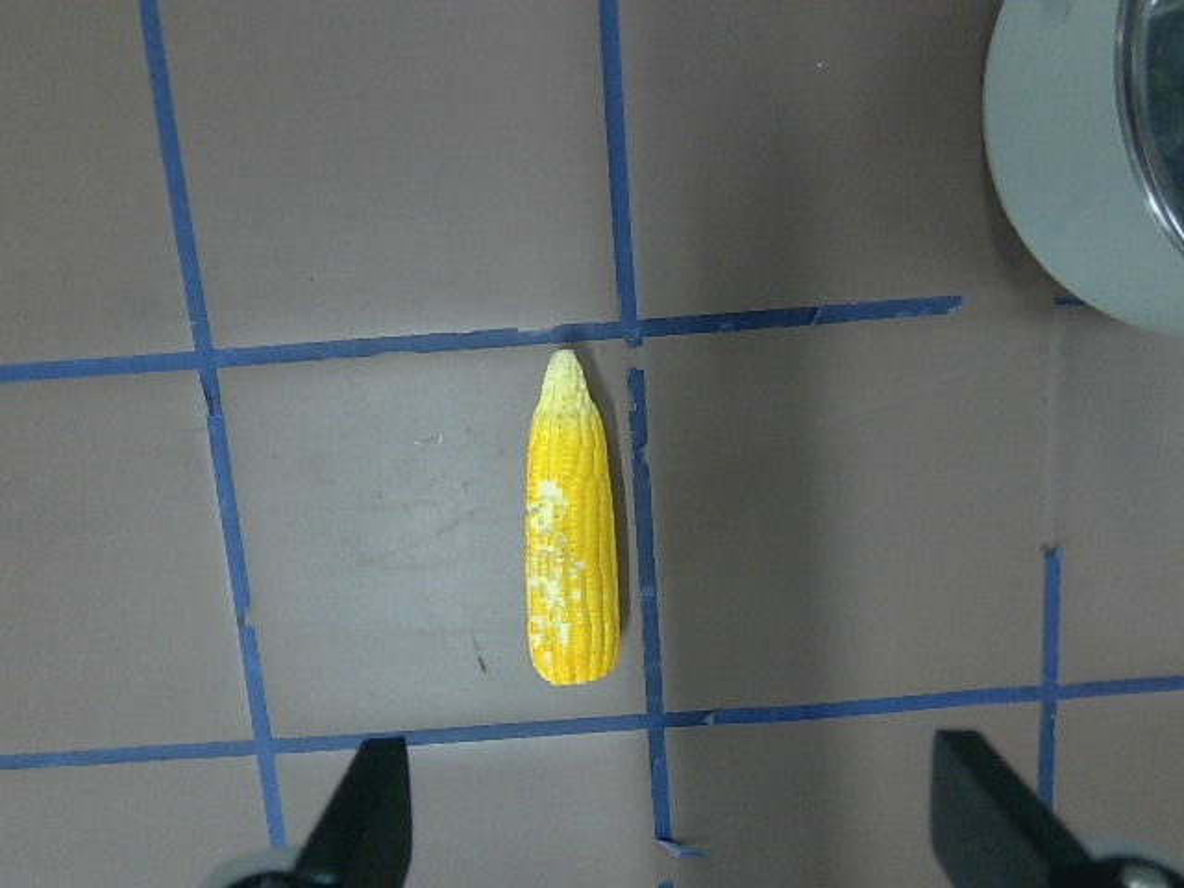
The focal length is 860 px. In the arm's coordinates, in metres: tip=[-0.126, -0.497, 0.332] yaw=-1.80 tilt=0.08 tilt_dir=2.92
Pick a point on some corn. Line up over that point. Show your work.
Corn: at (574, 611)
Spot straight below the gripper: (618, 438)
Offset right in the picture ~ -0.026 m
Offset up in the picture ~ -0.089 m
Picture right, in the arm's axes = (cos(yaw), sin(yaw)) = (cos(-1.80), sin(-1.80)) = (-0.227, -0.974)
Picture up, in the arm's axes = (-sin(yaw), cos(yaw)) = (0.974, -0.227)
Move = offset right * picture right + offset up * picture up = -0.026 * (-0.227, -0.974) + (-0.089) * (0.974, -0.227) = (-0.081, 0.046) m
Goal = tip + move = (-0.126, -0.497) + (-0.081, 0.046) = (-0.207, -0.451) m
Length of the move = sqrt((-0.081)**2 + 0.046**2) = 0.093 m
Already lined up (within 0.02 m)? 0.093 >= 0.02, so no
